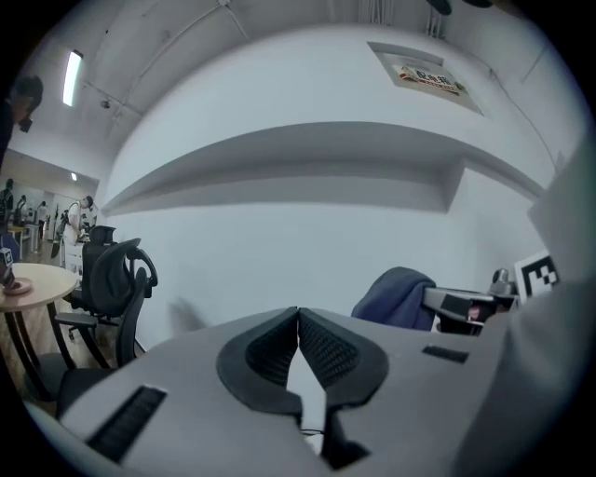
Prompt: Quick one: the spot at x=386, y=254 nearer the lens than the spot at x=271, y=320? Write 1 for yes and 0 for no.
Response: 0

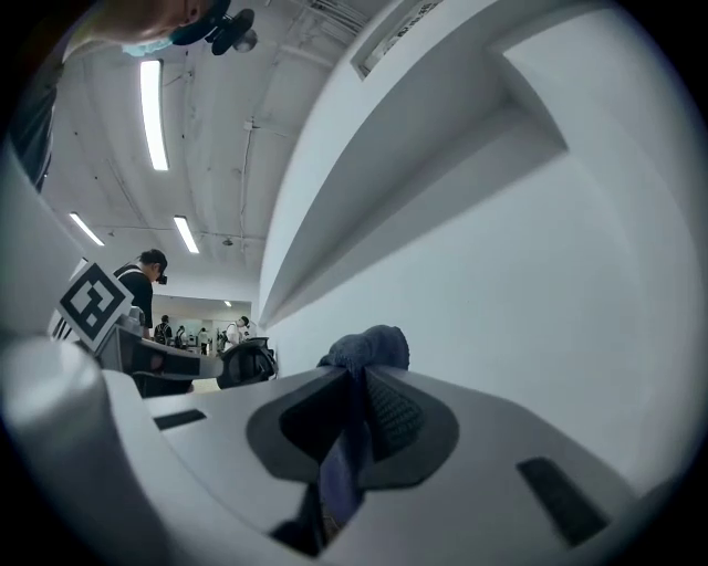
Prompt: Quick one: the spot at x=392, y=201 nearer the lens than the cloth located at x=364, y=349? Write 1 for yes and 0 for no.
Response: 0

